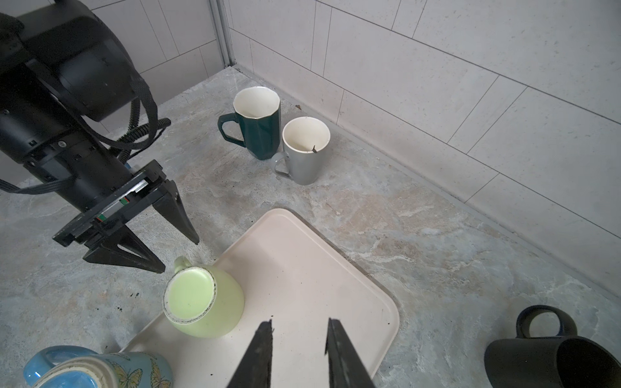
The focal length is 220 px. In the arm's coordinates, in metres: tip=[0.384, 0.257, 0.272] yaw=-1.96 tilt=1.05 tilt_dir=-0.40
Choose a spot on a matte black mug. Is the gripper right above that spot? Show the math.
Matte black mug: at (550, 363)
Going straight down, the gripper lands at: (292, 355)
Error right in the image ≈ 0.272 m
Error up in the image ≈ -0.010 m
Image right, in the arm's axes = (cos(yaw), sin(yaw)) = (cos(-1.96), sin(-1.96)) = (-0.379, -0.925)
Image up, in the arm's axes = (-sin(yaw), cos(yaw)) = (0.925, -0.379)
Move = error right · image right + error up · image up = 0.272 · (-0.379, -0.925) + (-0.010) · (0.925, -0.379) = (-0.112, -0.248) m
Target = tip + move = (0.384, 0.257) + (-0.112, -0.248) = (0.272, 0.009) m
Distance to move = √((-0.112)² + (-0.248)²) = 0.272 m
Lined up (within 0.02 m)? 0.272 ≥ 0.02, so no
